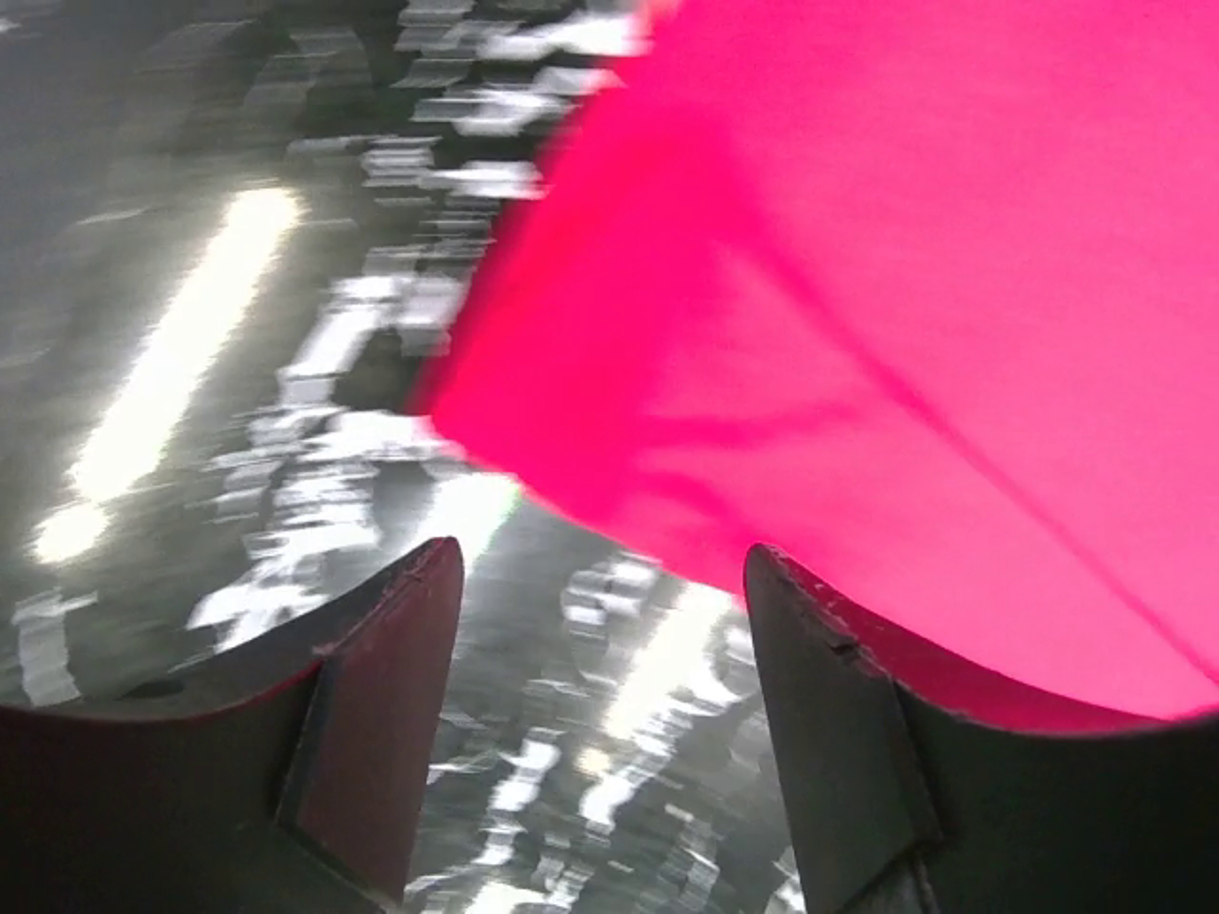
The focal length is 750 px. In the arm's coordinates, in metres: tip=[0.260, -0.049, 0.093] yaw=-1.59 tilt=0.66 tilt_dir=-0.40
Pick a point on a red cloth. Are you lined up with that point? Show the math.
Red cloth: at (858, 290)
Going straight down, the gripper lands at: (528, 458)
Error right in the picture: about 0.107 m
Error up in the picture: about 0.051 m
Picture right, in the arm's axes = (cos(yaw), sin(yaw)) = (cos(-1.59), sin(-1.59)) = (-0.019, -1.000)
Picture up, in the arm's axes = (-sin(yaw), cos(yaw)) = (1.000, -0.019)
Move = error right * picture right + error up * picture up = 0.107 * (-0.019, -1.000) + 0.051 * (1.000, -0.019) = (0.049, -0.108) m
New position = tip + move = (0.260, -0.049) + (0.049, -0.108) = (0.309, -0.157) m
Length of the move = sqrt(0.049^2 + (-0.108)^2) = 0.119 m
Lined up (within 0.02 m)? 0.119 >= 0.02, so no
